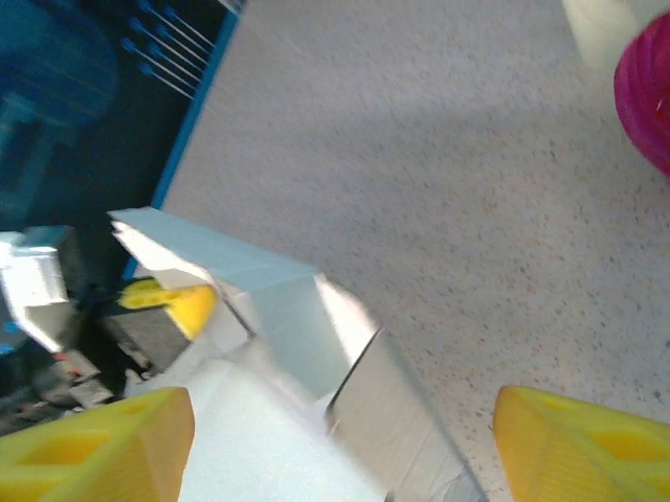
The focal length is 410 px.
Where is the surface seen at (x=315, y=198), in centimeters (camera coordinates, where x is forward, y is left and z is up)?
(47.8, 2.4, 6.6)

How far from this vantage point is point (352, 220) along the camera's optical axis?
434mm

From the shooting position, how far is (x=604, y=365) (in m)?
0.263

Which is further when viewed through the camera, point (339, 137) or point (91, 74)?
point (91, 74)

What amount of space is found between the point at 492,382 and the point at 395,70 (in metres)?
0.341

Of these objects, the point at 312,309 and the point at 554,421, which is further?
the point at 312,309

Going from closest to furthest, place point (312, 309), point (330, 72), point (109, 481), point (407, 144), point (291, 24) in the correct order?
point (109, 481)
point (312, 309)
point (407, 144)
point (330, 72)
point (291, 24)

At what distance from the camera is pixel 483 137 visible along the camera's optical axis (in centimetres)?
36.4

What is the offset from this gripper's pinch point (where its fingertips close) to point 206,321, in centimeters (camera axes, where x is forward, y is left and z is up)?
(21.0, 9.7, -1.5)

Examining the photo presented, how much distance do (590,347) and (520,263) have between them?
76 millimetres

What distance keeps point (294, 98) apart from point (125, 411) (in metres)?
0.540

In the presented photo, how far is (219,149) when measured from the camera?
2.127ft

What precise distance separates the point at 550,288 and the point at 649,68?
15.2 centimetres

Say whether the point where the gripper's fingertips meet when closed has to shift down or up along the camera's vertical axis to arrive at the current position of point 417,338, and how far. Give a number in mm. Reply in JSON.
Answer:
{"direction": "down", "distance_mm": 37}

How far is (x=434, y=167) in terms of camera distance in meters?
0.387

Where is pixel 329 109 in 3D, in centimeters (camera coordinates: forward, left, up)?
(50.8, 0.9, 18.1)

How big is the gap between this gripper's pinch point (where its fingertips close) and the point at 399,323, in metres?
0.279

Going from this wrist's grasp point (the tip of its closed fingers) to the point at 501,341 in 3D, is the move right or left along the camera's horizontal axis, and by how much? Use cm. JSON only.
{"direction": "right", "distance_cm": 12.3}

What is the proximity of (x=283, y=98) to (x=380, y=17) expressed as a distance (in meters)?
0.168

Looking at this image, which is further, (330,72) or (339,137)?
(330,72)

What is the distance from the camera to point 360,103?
475 millimetres

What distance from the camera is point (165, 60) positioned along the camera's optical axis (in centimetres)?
72.7

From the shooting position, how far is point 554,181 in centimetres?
31.5

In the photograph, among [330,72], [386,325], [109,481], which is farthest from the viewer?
[330,72]

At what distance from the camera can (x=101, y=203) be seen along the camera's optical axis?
2.322 ft

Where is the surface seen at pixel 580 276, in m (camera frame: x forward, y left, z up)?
(0.286, -0.172, -0.015)

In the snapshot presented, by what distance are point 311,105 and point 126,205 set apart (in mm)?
418
